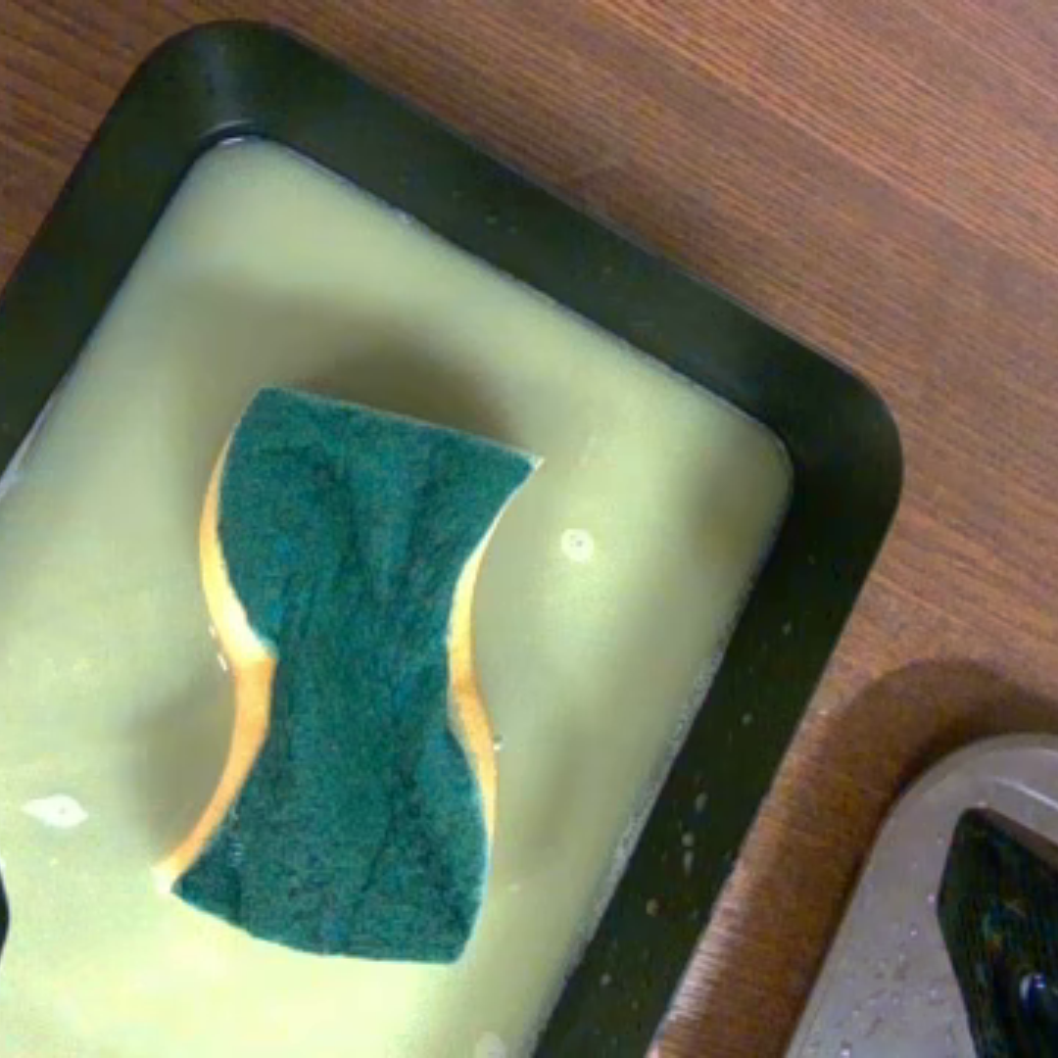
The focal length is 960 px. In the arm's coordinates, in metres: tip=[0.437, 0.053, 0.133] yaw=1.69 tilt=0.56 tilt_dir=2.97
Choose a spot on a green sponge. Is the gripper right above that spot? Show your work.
Green sponge: at (336, 850)
Going straight down, the gripper lands at: (381, 725)
Gap right in the image ~ -0.009 m
Gap up in the image ~ -0.026 m
Image right, in the arm's axes = (cos(yaw), sin(yaw)) = (cos(1.69), sin(1.69)) = (-0.119, 0.993)
Image up, in the arm's axes = (-sin(yaw), cos(yaw)) = (-0.993, -0.119)
Move = gap right * image right + gap up * image up = -0.009 * (-0.119, 0.993) + (-0.026) * (-0.993, -0.119) = (0.027, -0.006) m
Goal = tip + move = (0.437, 0.053) + (0.027, -0.006) = (0.464, 0.047) m
Distance to move = sqrt(0.027**2 + (-0.006)**2) = 0.028 m
Lined up (within 0.02 m)? 0.028 >= 0.02, so no
